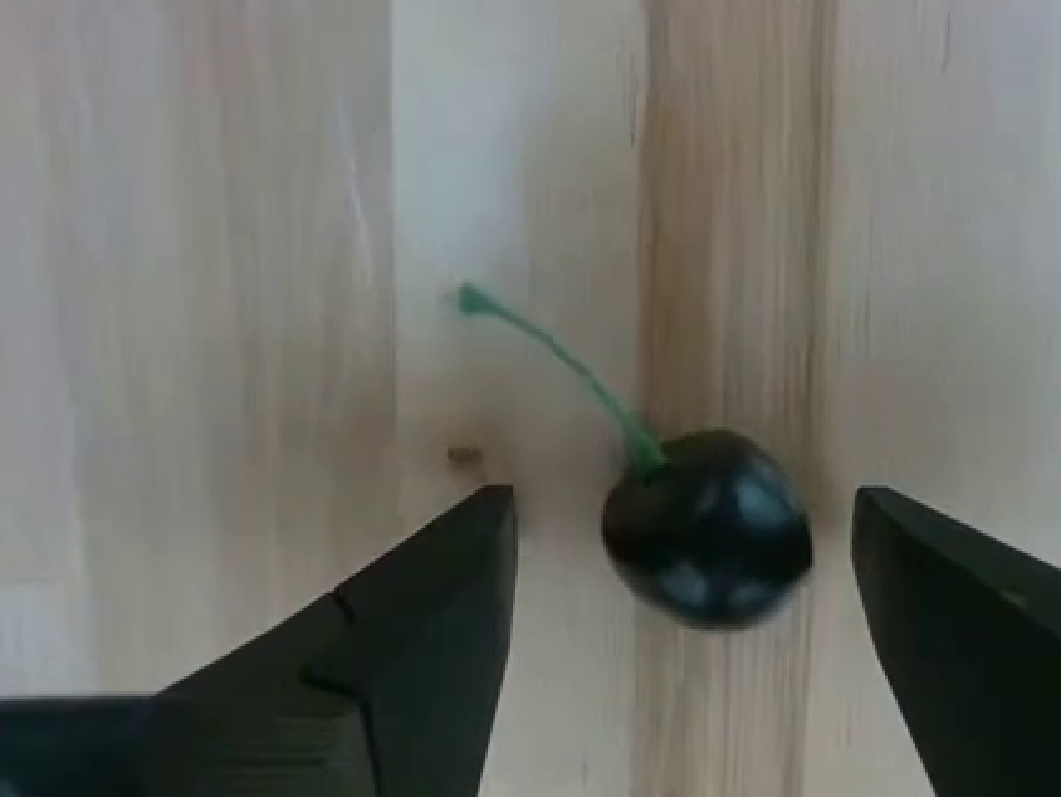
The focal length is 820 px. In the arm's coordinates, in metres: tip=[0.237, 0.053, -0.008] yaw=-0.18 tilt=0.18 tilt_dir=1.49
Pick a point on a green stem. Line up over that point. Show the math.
Green stem: pixel (587, 378)
Where the gripper would land: (707, 522)
Error right in the picture ≈ -0.016 m
Error up in the picture ≈ 0.019 m
Picture right, in the arm's axes = (cos(yaw), sin(yaw)) = (cos(-0.18), sin(-0.18)) = (0.984, -0.179)
Picture up, in the arm's axes = (-sin(yaw), cos(yaw)) = (0.179, 0.984)
Move = error right * picture right + error up * picture up = -0.016 * (0.984, -0.179) + 0.019 * (0.179, 0.984) = (-0.012, 0.022) m
Goal = tip + move = (0.237, 0.053) + (-0.012, 0.022) = (0.225, 0.075) m
Length of the move = sqrt((-0.012)^2 + 0.022^2) = 0.025 m
Already lined up (within 0.02 m)? 0.025 >= 0.02, so no
